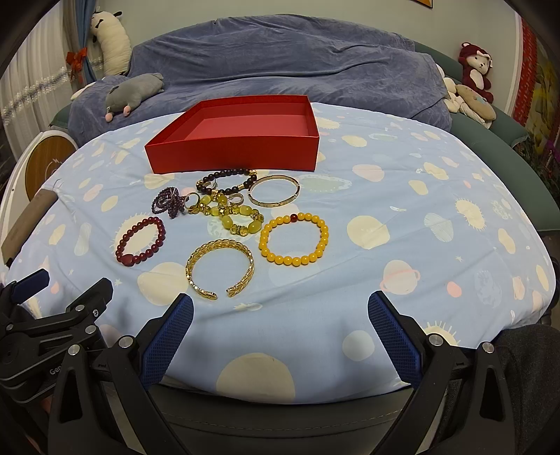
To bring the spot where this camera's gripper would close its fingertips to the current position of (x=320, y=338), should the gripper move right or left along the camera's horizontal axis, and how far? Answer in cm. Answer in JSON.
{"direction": "right", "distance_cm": 2.6}

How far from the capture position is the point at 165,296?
0.526 feet

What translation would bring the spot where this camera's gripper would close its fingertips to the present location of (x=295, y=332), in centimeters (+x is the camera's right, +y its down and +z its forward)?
(0.9, 3.3, 1.5)

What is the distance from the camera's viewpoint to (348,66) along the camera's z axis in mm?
976

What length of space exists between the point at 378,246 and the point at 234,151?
202 mm

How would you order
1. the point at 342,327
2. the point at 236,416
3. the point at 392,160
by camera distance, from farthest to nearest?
the point at 392,160 > the point at 342,327 > the point at 236,416

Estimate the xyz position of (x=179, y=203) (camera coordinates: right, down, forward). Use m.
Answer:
(-0.117, -0.037, 0.228)

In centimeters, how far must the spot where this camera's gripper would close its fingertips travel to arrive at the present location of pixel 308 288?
4.4

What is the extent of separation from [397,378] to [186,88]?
4.991 feet

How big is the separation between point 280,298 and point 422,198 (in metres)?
0.231

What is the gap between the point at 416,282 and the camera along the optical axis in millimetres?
166

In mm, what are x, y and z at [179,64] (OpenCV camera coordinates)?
(-692, -1157, 1001)

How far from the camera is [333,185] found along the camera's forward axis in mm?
257

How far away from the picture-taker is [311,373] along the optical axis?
0.125 meters

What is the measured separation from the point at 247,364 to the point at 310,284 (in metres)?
0.080

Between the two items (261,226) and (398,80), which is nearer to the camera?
(261,226)

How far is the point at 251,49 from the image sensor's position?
3.130 ft

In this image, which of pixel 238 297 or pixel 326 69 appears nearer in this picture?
pixel 238 297

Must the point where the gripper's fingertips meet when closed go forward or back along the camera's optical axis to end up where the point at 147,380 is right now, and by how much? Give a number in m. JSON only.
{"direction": "back", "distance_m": 0.075}

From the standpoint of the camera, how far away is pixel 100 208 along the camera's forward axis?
0.239m

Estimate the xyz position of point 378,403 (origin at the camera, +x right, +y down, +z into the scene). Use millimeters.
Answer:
(69, 119, 108)

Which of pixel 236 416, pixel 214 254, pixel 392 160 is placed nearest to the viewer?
pixel 236 416

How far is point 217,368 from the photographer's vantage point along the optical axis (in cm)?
12.6

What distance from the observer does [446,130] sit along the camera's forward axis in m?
0.842

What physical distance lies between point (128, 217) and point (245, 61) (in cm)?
128.4

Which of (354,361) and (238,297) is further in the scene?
(238,297)

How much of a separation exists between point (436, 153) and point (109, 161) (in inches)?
27.45
